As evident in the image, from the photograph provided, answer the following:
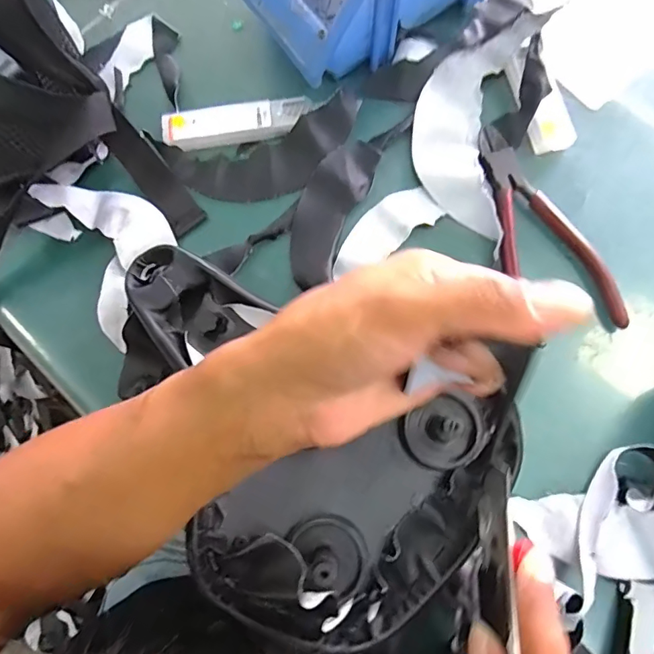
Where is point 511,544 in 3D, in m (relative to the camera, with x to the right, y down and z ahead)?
(0.088, 0.104, 0.228)

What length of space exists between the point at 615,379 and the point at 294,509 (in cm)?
22.2

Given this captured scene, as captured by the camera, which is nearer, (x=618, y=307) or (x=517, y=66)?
(x=618, y=307)

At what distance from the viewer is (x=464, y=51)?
34.4 centimetres

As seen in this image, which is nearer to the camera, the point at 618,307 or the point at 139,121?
the point at 618,307

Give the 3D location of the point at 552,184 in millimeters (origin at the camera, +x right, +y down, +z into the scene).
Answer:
(158, -99, 336)

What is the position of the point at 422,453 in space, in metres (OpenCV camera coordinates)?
(0.051, 0.067, 0.252)

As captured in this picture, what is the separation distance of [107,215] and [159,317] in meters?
0.104

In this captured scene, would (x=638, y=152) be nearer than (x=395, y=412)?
No

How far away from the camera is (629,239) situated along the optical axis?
32.9cm

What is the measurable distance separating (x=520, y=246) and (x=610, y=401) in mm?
116

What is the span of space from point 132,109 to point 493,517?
1.190 ft

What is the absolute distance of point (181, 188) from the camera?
33.6cm

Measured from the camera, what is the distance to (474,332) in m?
0.153

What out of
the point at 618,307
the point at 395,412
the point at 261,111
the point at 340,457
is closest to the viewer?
the point at 395,412

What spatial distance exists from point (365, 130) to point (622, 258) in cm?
19.8

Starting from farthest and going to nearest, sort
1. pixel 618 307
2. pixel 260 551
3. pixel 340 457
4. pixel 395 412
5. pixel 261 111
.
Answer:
1. pixel 261 111
2. pixel 618 307
3. pixel 340 457
4. pixel 260 551
5. pixel 395 412

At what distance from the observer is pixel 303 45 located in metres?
0.324

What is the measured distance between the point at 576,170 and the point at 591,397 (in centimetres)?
15.8

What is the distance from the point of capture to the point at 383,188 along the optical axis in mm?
334

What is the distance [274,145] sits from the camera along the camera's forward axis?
341 mm

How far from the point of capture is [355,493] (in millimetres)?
260

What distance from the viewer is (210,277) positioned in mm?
282
